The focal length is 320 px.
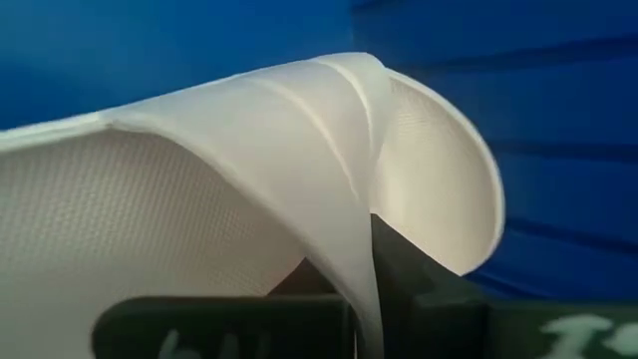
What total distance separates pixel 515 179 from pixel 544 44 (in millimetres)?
50

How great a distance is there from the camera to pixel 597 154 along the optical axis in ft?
0.345

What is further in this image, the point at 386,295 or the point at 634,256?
the point at 634,256

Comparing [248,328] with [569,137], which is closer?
[248,328]

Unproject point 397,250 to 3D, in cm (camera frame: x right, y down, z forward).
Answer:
(1.9, 1.7, 7.6)

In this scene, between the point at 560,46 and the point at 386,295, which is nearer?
the point at 386,295

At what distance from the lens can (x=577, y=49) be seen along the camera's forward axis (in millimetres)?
100

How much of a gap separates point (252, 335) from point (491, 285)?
15.1cm

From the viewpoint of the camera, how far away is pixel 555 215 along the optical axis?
0.398 ft

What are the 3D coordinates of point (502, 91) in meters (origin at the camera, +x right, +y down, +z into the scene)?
(0.069, -0.033, 0.120)

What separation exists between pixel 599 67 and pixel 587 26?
1.3cm

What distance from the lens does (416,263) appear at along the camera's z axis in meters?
0.070

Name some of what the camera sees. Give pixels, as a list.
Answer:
- smooth arched pink strap (329, 150)

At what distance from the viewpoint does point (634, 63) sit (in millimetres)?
92

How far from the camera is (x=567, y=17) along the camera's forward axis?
99 mm

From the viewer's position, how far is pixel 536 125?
4.55 inches

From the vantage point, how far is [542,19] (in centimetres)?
10.4

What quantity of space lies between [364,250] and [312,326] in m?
0.050
